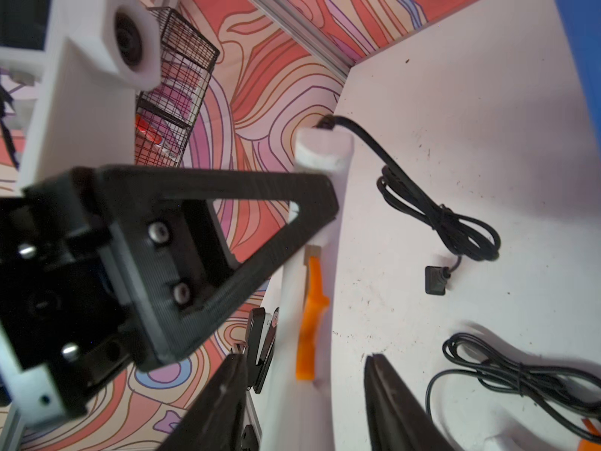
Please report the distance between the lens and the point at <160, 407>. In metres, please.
0.628
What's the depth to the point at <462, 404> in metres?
0.214
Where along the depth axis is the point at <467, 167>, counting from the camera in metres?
0.278
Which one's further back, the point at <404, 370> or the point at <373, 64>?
point at <373, 64>
